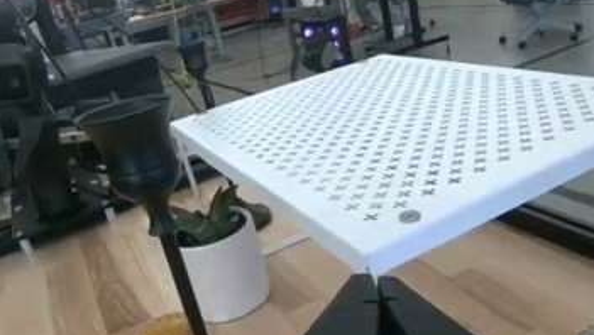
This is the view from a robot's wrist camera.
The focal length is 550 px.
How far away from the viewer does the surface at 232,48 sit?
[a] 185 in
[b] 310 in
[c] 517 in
[a] 185 in
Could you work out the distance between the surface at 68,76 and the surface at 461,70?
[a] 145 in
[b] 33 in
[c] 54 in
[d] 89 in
[b] 33 in
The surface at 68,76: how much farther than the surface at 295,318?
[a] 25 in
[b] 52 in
[a] 25 in
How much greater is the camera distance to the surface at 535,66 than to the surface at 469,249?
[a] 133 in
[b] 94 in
[a] 133 in
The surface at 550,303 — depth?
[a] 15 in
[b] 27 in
[a] 15 in
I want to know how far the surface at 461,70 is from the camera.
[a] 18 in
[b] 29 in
[a] 18 in
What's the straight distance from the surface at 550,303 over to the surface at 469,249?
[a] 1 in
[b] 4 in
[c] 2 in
[b] 4 in
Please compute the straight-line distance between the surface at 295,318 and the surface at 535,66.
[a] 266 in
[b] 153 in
[b] 153 in
